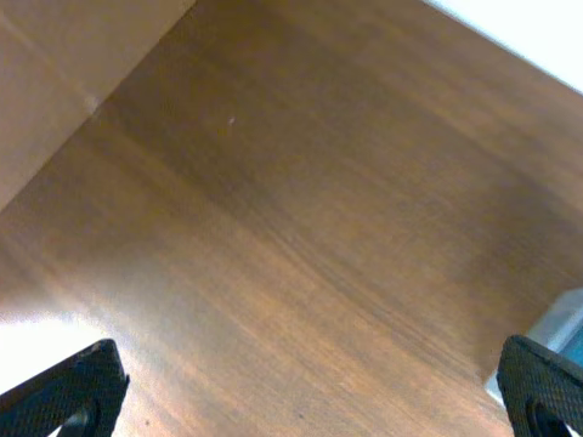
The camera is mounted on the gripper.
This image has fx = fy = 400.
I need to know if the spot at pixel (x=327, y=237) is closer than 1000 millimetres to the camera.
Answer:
Yes.
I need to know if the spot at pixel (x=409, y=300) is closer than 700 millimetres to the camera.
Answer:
Yes.
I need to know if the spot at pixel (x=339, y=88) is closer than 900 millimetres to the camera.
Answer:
Yes.
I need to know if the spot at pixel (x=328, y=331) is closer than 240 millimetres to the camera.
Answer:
No.
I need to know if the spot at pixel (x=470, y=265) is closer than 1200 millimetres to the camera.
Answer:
Yes.
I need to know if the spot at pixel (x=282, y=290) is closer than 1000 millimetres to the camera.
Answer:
Yes.
